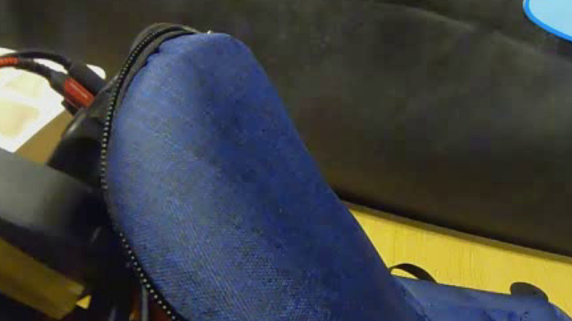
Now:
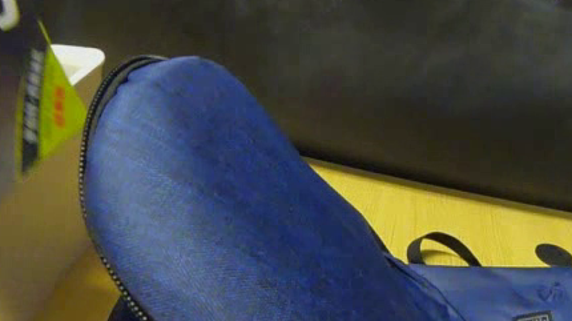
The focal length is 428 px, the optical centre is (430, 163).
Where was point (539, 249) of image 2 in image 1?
[513, 287]
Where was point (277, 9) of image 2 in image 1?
[273, 41]
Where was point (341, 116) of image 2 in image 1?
[327, 148]
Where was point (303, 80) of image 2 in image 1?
[294, 111]
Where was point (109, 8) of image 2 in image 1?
[112, 24]
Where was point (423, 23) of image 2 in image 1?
[412, 62]
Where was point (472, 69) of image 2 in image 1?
[457, 110]
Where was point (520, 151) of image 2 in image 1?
[500, 190]
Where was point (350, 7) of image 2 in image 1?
[343, 43]
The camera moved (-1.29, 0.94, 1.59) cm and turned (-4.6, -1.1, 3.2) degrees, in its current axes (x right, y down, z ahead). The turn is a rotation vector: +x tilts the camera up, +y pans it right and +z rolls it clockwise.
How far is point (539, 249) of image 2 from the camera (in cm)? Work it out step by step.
In image 1: (513, 287)
Lens distortion: too large to triangulate
Depth ~ 52.2 cm
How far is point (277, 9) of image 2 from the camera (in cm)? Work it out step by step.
In image 1: (273, 41)
Lens distortion: too large to triangulate
Depth ~ 48.7 cm
